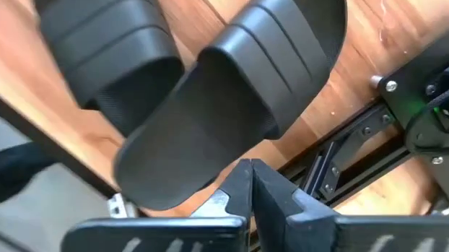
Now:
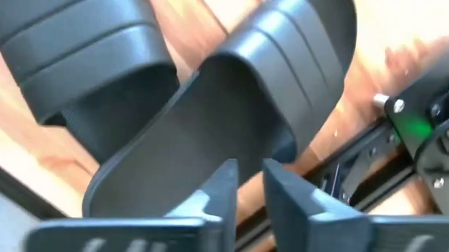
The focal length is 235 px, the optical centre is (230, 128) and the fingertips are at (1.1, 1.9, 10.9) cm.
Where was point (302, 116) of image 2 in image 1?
[284, 102]
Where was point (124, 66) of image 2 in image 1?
[137, 61]
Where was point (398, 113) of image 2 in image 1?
[390, 93]
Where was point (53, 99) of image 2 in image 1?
[88, 90]
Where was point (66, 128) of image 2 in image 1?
[100, 111]
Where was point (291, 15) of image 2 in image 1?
[272, 11]
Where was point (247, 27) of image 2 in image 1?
[233, 24]
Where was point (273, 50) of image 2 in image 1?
[255, 46]
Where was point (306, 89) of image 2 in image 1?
[286, 77]
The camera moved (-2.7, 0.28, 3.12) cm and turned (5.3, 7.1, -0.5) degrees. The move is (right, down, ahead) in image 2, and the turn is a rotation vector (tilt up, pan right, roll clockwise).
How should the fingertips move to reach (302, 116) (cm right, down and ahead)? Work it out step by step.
In image 1: (284, 102)
Lens distortion: small
Without the rotation = (284, 102) rotated by (-5.3, -7.1, 0.5) degrees = (254, 125)
Parallax in x = 254 − 302 = -48 px
Pixels from centre = 254 − 230 = 24 px
Depth = (focal length × move right − pixels from centre × move ahead) / parallax = (235 × (-2.7) − 24 × 3.12) / (-48) = (-634.5 − 74.88) / (-48) = -709.38 / (-48) = 14.8 cm
Right of the camera = (x − centre x) × depth / focal length = (302 − 230) × 14.8 / 235 = 4.5 cm
Down from the camera = (y − centre y) × depth / focal length = (116 − 128) × 14.8 / 235 = -0.8 cm
From the fingertips = (right, down, depth) − fingertips = (4.5, -0.8, 14.8) − (1.1, 1.9, 10.9) = (3.4, -2.7, 3.9) cm
Between the fingers? no
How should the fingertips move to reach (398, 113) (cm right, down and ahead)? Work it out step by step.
In image 1: (390, 93)
Lens distortion: small
Without the rotation = (390, 93) rotated by (-5.3, -7.1, 0.5) degrees = (350, 118)
Parallax in x = 350 − 398 = -48 px
Pixels from centre = 350 − 230 = 120 px
Depth = (focal length × move right − pixels from centre × move ahead) / parallax = (235 × (-2.7) − 120 × 3.12) / (-48) = (-634.5 − 374.4) / (-48) = -1008.9 / (-48) = 21.0 cm
Right of the camera ≈ 15.2 cm
Down from the camera ≈ -1.4 cm
From the fingertips = (right, down, depth) − fingertips = (15.2, -1.4, 21.0) − (1.1, 1.9, 10.9) = (14.1, -3.3, 10.1) cm
Between the fingers? no
